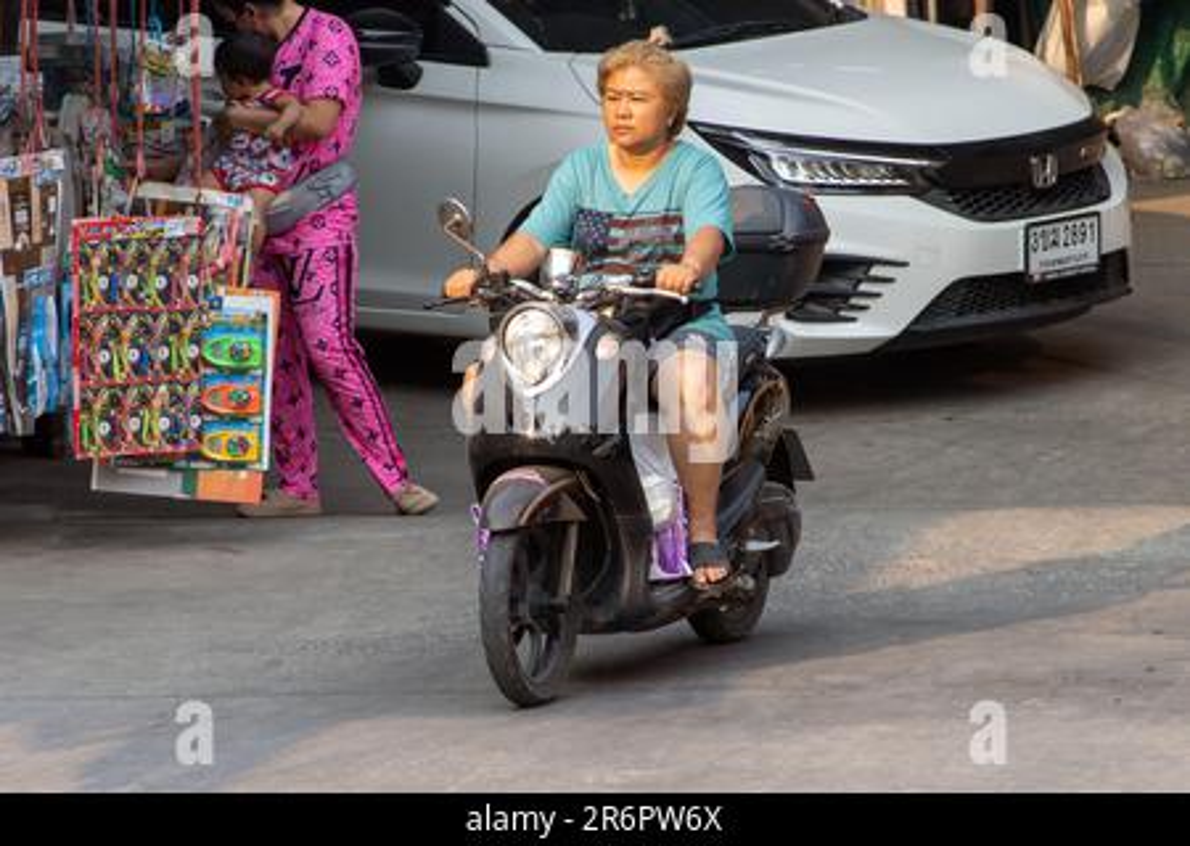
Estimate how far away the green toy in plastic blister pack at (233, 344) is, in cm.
1644.2
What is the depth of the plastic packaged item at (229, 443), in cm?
1644.2
